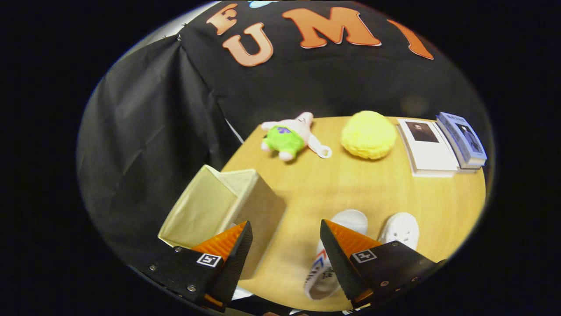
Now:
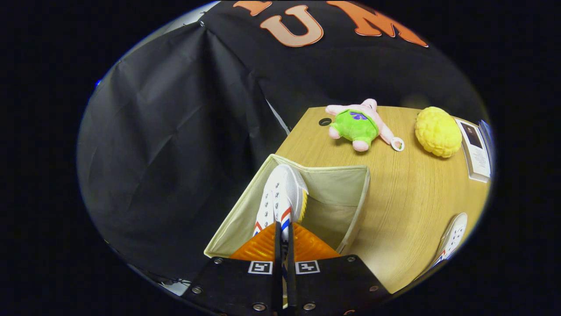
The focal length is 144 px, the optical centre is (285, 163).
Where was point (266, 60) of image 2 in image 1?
[225, 79]
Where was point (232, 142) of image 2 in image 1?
[193, 157]
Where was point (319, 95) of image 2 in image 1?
[271, 112]
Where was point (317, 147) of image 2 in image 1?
[256, 160]
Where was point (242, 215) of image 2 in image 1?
[184, 209]
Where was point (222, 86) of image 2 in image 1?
[186, 105]
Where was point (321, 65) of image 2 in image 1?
[270, 83]
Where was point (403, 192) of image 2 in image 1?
[325, 196]
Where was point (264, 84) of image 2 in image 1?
[223, 102]
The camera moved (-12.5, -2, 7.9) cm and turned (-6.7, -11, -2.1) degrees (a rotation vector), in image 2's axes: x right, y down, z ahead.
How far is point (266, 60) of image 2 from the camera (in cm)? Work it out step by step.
Match in image 1: (225, 79)
Lens distortion: too large to triangulate
Estimated depth ≈ 71.0 cm
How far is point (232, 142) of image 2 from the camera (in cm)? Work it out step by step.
Match in image 1: (193, 157)
Lens distortion: too large to triangulate
Estimated depth ≈ 86.9 cm
